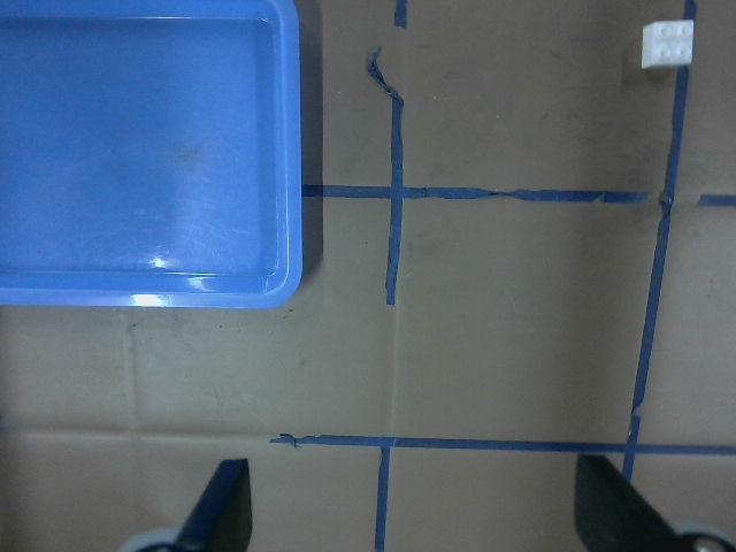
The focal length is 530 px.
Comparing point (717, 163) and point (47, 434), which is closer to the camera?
point (717, 163)

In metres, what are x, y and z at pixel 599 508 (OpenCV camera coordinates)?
(0.055, 0.056, 0.129)

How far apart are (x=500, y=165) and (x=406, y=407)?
0.790 ft

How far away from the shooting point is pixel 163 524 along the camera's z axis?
54.5 cm

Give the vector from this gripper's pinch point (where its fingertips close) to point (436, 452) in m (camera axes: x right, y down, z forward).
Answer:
(0.053, 0.115, 0.362)

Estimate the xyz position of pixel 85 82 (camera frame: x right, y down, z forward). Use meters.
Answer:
(-0.242, -0.165, 0.454)

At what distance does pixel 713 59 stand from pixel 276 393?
1.582 feet

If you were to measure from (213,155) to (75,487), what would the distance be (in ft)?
1.191

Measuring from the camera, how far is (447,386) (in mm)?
508

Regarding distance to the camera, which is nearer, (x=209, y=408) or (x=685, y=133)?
(x=685, y=133)

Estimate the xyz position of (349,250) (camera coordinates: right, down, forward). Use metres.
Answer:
(-0.019, -0.023, 0.480)

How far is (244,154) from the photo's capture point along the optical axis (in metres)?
0.465

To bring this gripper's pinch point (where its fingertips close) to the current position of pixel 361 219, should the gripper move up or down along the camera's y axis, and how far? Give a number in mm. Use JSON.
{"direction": "up", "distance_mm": 108}

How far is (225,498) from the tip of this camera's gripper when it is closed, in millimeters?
58

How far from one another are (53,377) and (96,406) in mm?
48

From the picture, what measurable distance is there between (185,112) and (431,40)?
0.216 meters

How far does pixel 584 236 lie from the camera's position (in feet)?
1.560

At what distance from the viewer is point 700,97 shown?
17.70 inches

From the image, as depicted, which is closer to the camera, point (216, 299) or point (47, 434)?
point (216, 299)

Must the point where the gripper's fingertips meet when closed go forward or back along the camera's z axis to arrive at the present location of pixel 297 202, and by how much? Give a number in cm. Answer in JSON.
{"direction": "forward", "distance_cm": 28.2}

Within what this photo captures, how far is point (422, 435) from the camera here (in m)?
0.518

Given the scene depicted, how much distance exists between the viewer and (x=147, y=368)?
0.509m

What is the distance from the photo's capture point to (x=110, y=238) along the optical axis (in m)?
0.482

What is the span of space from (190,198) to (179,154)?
3.8cm

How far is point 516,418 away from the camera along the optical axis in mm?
513
